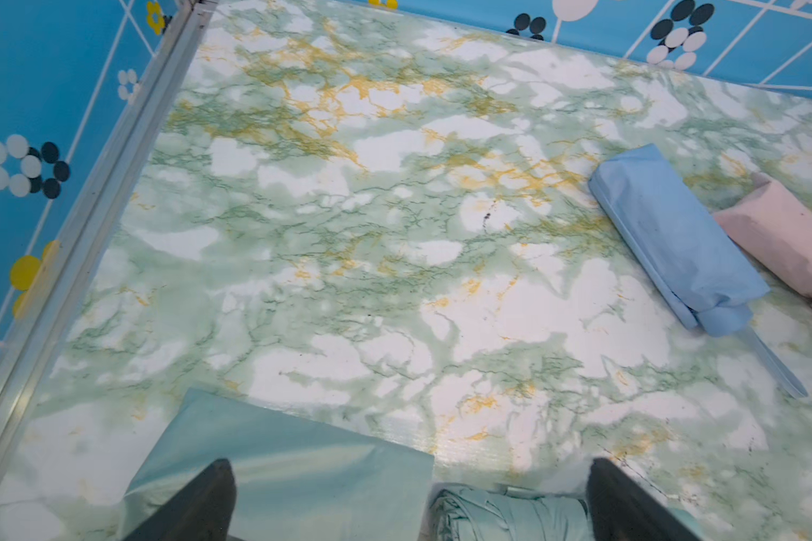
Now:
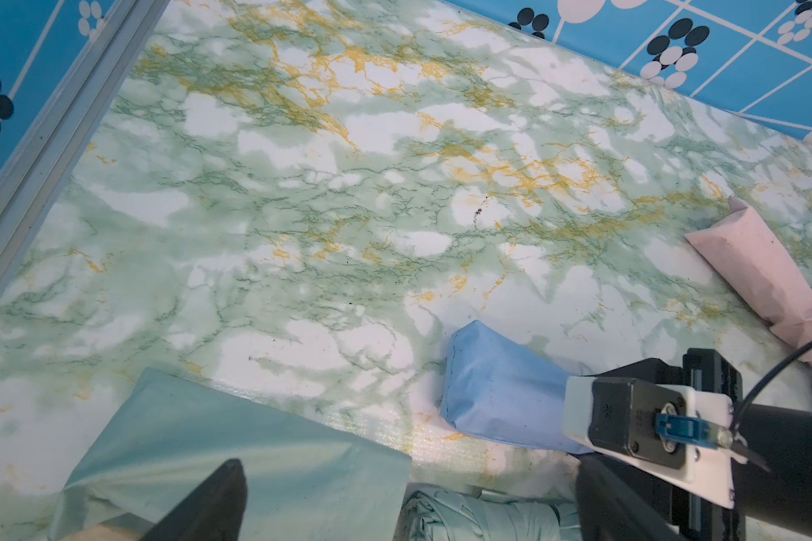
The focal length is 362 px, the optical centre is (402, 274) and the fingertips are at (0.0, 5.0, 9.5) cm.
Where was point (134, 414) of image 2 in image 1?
[180, 429]
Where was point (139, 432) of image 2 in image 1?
[185, 445]
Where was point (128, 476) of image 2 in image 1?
[177, 484]
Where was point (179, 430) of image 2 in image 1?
[219, 441]
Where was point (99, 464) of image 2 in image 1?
[152, 475]
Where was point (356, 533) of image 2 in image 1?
[383, 528]
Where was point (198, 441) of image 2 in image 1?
[233, 450]
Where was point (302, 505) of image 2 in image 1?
[331, 504]
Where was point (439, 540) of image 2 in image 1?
[465, 535]
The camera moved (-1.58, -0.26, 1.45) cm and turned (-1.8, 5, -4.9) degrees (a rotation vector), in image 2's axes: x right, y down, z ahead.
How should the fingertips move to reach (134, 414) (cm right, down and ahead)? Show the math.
Same point in image 1: (180, 429)
Lens distortion: small, but non-square pixels can throw off triangulation
Depth ≈ 20.6 cm
Right of the camera ≈ -15.4 cm
Down from the camera ≈ 7.5 cm
From the fingertips = (right, down, depth) - fingertips = (-15.4, 7.5, 20.6) - (0.0, 5.0, 9.5) = (-15.4, 2.5, 11.1) cm
Between the fingers? no
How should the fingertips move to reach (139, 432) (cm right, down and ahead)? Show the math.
Same point in image 1: (185, 445)
Lens distortion: small, but non-square pixels can throw off triangulation
Depth ≈ 20.0 cm
Right of the camera ≈ -14.6 cm
Down from the camera ≈ 8.2 cm
From the fingertips = (right, down, depth) - fingertips = (-14.6, 8.2, 20.0) - (0.0, 5.0, 9.5) = (-14.6, 3.2, 10.5) cm
Between the fingers? no
